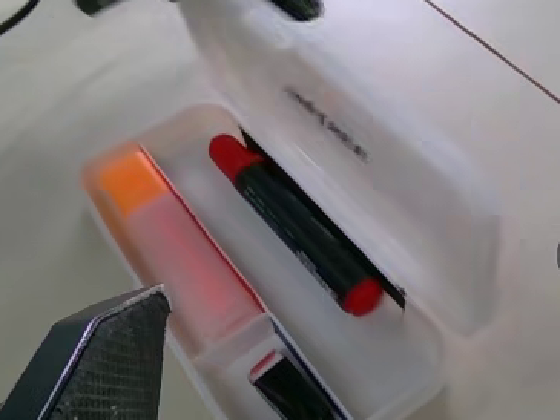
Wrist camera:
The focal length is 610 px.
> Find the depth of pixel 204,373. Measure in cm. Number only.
23.9
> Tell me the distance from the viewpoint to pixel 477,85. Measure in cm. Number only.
34.1
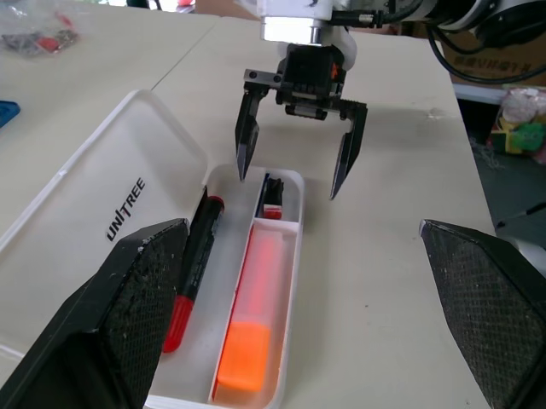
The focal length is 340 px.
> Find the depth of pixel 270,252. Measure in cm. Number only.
24.8
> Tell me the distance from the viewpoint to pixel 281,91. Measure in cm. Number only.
25.5
